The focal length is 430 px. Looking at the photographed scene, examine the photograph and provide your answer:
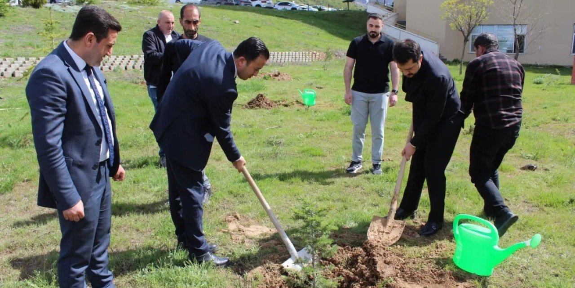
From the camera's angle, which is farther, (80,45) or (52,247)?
(52,247)

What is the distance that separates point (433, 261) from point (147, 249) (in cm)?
252

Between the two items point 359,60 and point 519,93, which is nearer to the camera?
point 519,93

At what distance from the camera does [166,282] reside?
336 cm

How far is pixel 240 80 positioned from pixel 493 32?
17881 millimetres

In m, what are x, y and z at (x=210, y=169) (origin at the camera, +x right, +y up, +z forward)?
(-1.09, -0.36, 6.04)

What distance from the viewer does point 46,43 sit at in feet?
55.5

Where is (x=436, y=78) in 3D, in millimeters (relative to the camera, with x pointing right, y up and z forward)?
(1287, 559, 3719)

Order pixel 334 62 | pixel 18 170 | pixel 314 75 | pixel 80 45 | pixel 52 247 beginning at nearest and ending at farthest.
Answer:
pixel 80 45 → pixel 52 247 → pixel 18 170 → pixel 314 75 → pixel 334 62

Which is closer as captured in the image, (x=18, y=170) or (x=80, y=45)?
(x=80, y=45)

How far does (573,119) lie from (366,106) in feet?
19.0

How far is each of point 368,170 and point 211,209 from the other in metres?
2.37

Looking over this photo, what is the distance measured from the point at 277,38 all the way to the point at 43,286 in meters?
24.6

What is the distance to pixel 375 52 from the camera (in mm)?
5543

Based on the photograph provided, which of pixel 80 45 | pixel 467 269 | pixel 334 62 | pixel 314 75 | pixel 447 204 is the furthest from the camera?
pixel 334 62

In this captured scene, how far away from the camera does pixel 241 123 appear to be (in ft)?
29.0

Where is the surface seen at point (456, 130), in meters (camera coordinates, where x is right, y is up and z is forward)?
(1.54, 0.12, 3.94)

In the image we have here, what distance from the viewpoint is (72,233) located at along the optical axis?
8.45 ft

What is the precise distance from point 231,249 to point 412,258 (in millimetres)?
1601

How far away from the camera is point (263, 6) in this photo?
48.1 metres

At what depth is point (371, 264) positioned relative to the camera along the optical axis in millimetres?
3471

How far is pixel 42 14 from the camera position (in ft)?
80.2

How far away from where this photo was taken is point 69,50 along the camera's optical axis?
247 centimetres
